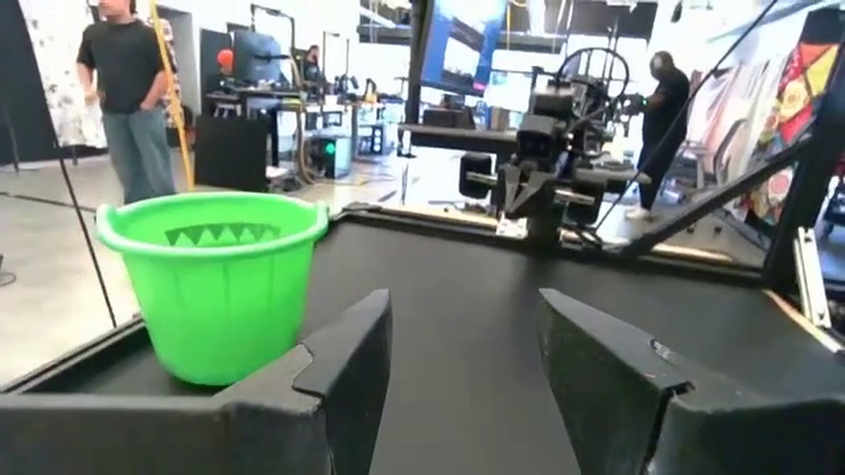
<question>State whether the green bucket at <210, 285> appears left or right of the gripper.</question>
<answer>Left.</answer>
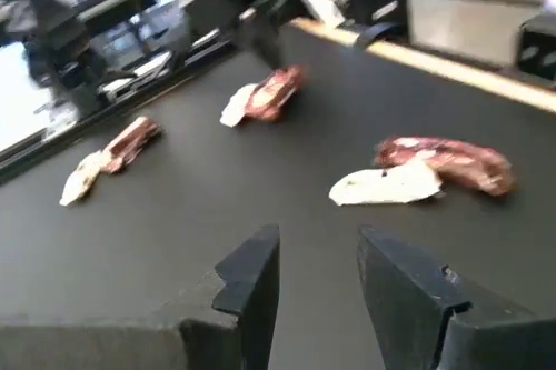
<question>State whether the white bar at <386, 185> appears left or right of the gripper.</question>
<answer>Right.</answer>
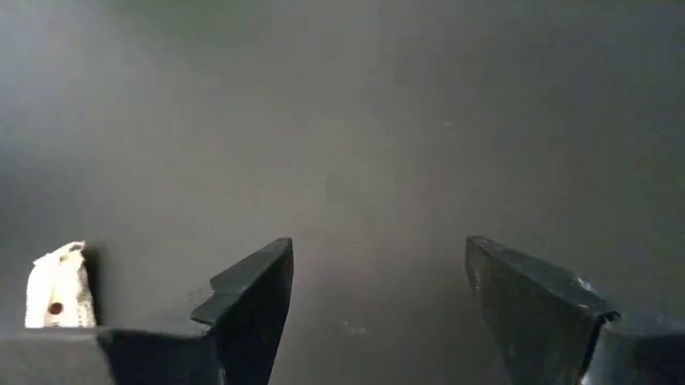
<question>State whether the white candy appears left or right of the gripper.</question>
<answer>Left.</answer>
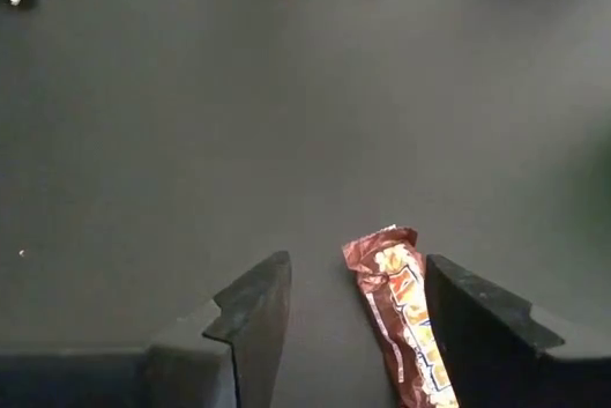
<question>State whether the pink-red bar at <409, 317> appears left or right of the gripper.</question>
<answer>Right.</answer>
